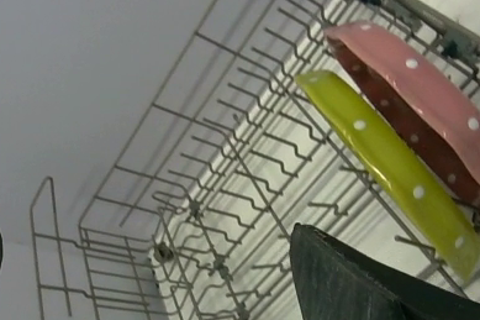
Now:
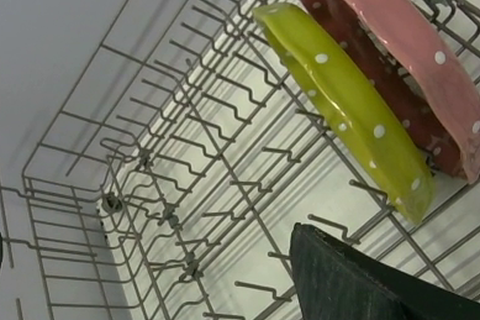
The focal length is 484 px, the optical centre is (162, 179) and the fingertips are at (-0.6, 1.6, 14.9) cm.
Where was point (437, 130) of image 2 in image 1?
[479, 188]
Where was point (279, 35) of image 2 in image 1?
[318, 102]
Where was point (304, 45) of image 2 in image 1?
[342, 111]
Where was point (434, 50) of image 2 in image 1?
[467, 116]
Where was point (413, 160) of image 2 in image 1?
[455, 218]
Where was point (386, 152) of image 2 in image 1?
[427, 211]
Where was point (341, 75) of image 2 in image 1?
[378, 140]
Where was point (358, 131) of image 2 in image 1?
[398, 192]
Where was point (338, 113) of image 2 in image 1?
[377, 175]
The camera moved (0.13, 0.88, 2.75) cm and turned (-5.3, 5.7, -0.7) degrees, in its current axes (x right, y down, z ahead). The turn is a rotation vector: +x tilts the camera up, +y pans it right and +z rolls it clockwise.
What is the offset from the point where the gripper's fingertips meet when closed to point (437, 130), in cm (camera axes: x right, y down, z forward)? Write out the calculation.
Match in image 1: (479, 188)
Lens distortion: small
With the camera's turn undone = (479, 188) rotated by (5.3, -5.7, 0.7) degrees = (415, 147)
Shift in x = 415 − 437 = -22 px
Pixels from centre = 415 − 162 = 253 px
Depth = (focal length × move right − pixels from centre × move ahead) / shift = (484 × 0.13 − 253 × 2.75) / (-22) = (62.92 − 695.75) / (-22) = -632.83 / (-22) = 28.8 cm
Right of the camera = (x − centre x) × depth / focal length = (437 − 162) × 28.8 / 484 = 16.4 cm
Down from the camera = (y − centre y) × depth / focal length = (130 − 179) × 28.8 / 484 = -2.9 cm
From the fingertips = (right, down, depth) − fingertips = (16.4, -2.9, 28.8) − (-0.6, 1.6, 14.9) = (17.0, -4.5, 13.9) cm
Between the fingers? no
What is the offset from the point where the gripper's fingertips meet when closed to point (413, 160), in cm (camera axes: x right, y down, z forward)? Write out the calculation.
Match in image 1: (455, 218)
Lens distortion: small
With the camera's turn undone = (455, 218) rotated by (5.3, -5.7, 0.7) degrees = (392, 175)
Shift in x = 392 − 413 = -21 px
Pixels from centre = 392 − 162 = 230 px
Depth = (focal length × move right − pixels from centre × move ahead) / shift = (484 × 0.13 − 230 × 2.75) / (-21) = (62.92 − 632.5) / (-21) = -569.58 / (-21) = 27.1 cm
Right of the camera ≈ 14.2 cm
Down from the camera ≈ -1.1 cm
From the fingertips = (right, down, depth) − fingertips = (14.2, -1.1, 27.1) − (-0.6, 1.6, 14.9) = (14.8, -2.7, 12.2) cm
Between the fingers? no
